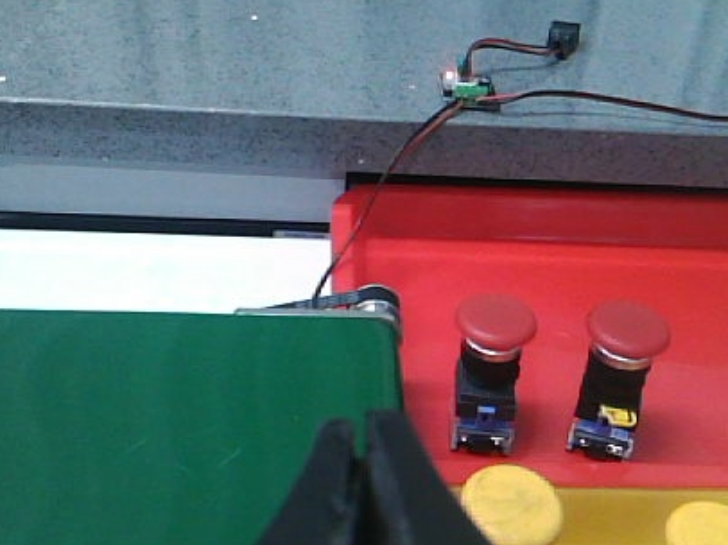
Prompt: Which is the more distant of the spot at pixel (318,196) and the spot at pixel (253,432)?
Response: the spot at pixel (318,196)

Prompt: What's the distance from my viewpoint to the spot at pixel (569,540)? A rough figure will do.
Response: roughly 41 cm

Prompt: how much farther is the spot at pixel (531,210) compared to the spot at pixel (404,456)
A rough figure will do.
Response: roughly 49 cm

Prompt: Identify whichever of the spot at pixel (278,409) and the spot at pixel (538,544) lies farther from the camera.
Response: the spot at pixel (278,409)

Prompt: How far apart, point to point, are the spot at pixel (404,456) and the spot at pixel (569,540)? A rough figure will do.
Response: roughly 33 cm

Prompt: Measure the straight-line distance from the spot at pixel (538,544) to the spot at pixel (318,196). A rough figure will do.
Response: roughly 32 cm

